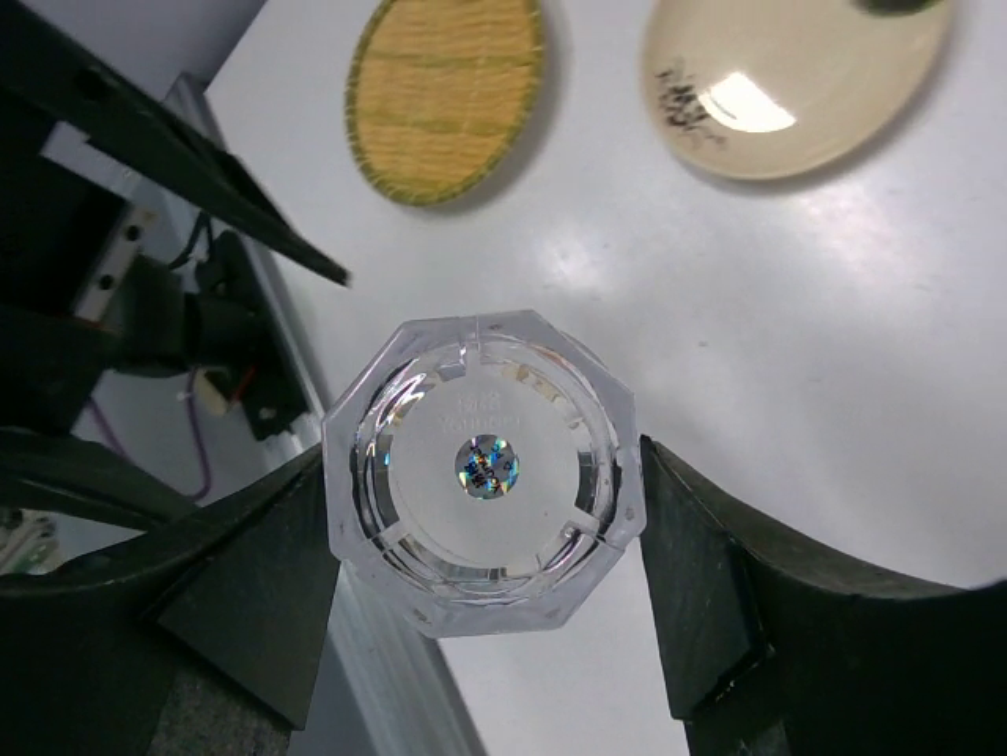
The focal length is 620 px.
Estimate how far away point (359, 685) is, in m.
0.497
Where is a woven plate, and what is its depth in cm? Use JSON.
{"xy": [446, 71], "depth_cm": 44.9}
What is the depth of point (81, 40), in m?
0.570
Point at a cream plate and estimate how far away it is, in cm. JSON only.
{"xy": [763, 87], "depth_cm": 34.2}
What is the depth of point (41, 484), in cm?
17.1
